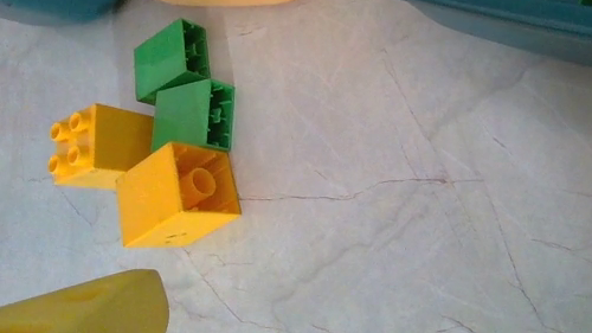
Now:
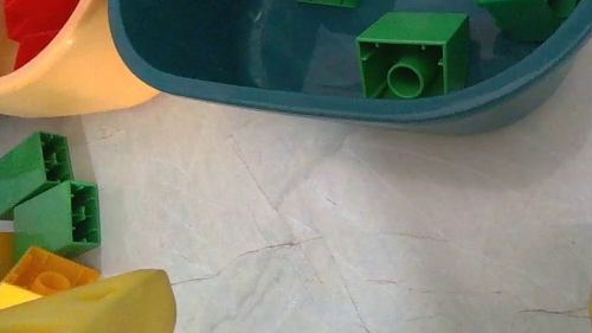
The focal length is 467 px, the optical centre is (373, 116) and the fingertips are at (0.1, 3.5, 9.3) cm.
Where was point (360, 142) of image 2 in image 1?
[544, 79]
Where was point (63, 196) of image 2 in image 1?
[202, 94]
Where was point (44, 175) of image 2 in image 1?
[184, 65]
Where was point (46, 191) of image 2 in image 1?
[187, 84]
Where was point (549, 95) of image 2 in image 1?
out of view
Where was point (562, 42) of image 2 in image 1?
out of view
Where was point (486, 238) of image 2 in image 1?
out of view
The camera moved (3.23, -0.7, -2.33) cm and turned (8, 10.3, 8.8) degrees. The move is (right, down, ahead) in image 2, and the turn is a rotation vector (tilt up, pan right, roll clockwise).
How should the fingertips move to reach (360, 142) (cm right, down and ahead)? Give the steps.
Same point in image 1: (544, 79)
Lens distortion: small
Without the rotation = (544, 79) rotated by (-8, -10.3, -8.8) degrees = (451, 126)
Parallax in x = 451 − 360 = 91 px
Pixels from centre = 451 − 373 = 78 px
Depth = (focal length × move right − pixels from centre × move ahead) / parallax = (467 × 3.23 − 78 × (-2.33)) / 91 = (1508.41 − (-181.74)) / 91 = 1690.15 / 91 = 18.6 cm
Right of the camera = (x − centre x) × depth / focal length = (360 − 373) × 18.6 / 467 = -0.5 cm
Down from the camera = (y − centre y) × depth / focal length = (142 − 116) × 18.6 / 467 = 1.0 cm
Offset = (right, down, depth) − fingertips = (-0.5, 1.0, 18.6) − (0.1, 3.5, 9.3) = (-0.6, -2.5, 9.3) cm
Between the fingers? no
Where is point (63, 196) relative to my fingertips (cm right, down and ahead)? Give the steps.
Same point in image 1: (202, 94)
Lens distortion: small, but there's too little parallax to triangulate reliably
Depth by eye ≈ 21.7 cm
Right of the camera ≈ -14.6 cm
Down from the camera ≈ 3.8 cm
Offset = (right, down, depth) − fingertips = (-14.6, 3.8, 21.7) − (0.1, 3.5, 9.3) = (-14.7, 0.3, 12.4) cm
Between the fingers? no
